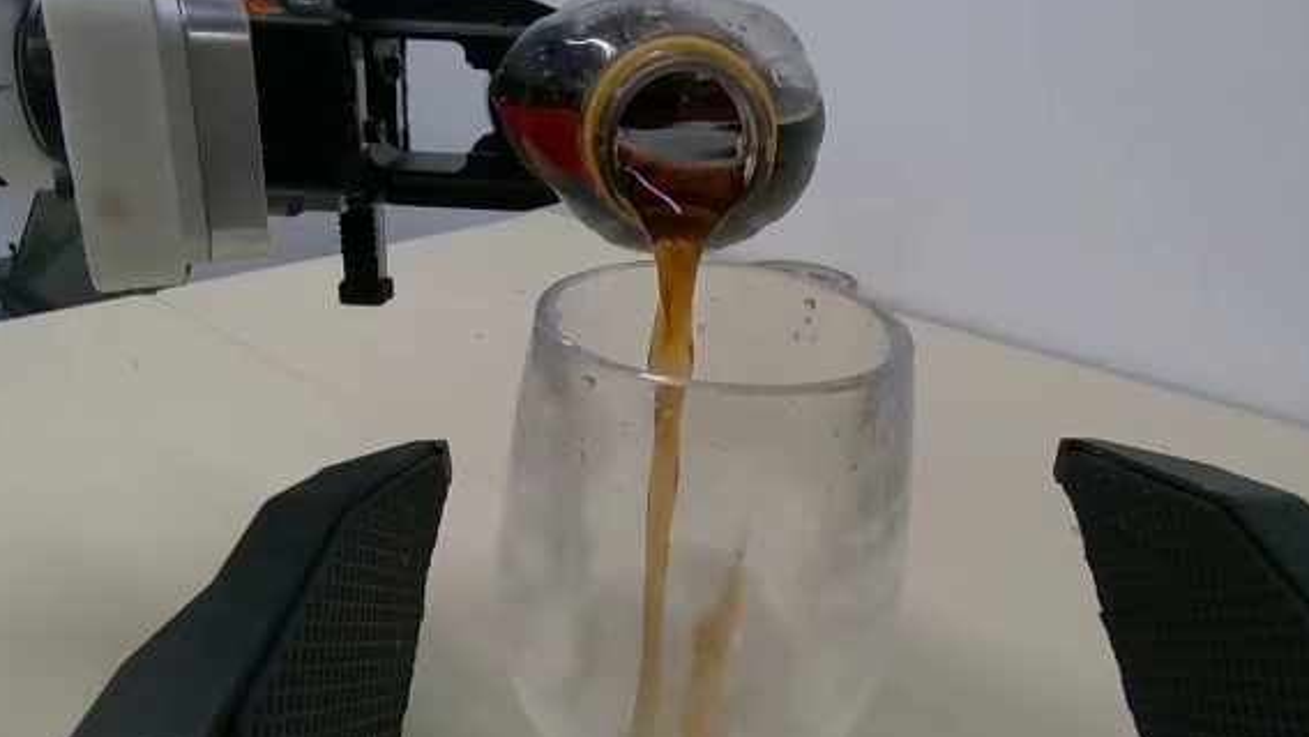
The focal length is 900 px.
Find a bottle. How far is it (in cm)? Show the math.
Location: (644, 153)
Edges: (542, 179), (804, 48)
Apparent size = √((804 − 542)² + (179 − 48)²) = 293 px
Real size ≈ 4.9 cm
Distance = focal length × real size / apparent size = 900 × 4.9 / 293 = 15.1 cm
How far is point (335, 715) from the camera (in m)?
0.07
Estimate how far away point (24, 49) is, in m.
0.17
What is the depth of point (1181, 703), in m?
0.08
